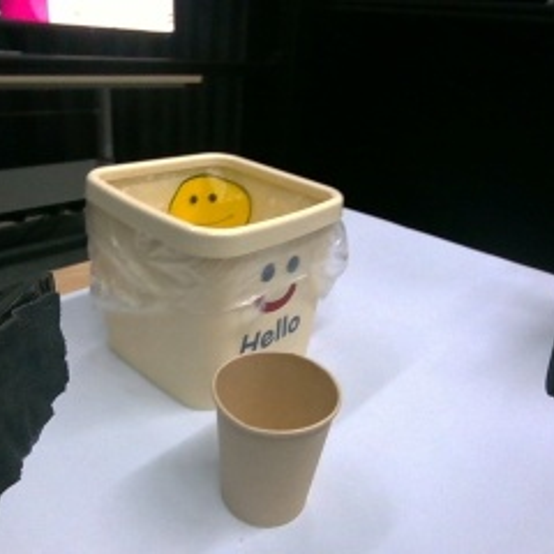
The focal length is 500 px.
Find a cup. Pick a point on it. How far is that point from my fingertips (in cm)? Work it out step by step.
Where the fingertips would meet: at (301, 310), depth ≈ 11.4 cm
Cup: at (273, 388), depth ≈ 31.9 cm
Ahead = object depth - fingertip depth = 31.9 - 11.4 = 20.5 cm
Right of the fingertips ≈ 0.0 cm
Down from the fingertips ≈ 6.3 cm
Straight-line distance = sqrt(ahead^2 + right^2 + down^2) = sqrt(20.5^2 + 0.0^2 + 6.3^2) = 21.4 cm
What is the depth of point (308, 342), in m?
0.475
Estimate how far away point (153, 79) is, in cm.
140.5
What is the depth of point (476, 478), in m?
0.340
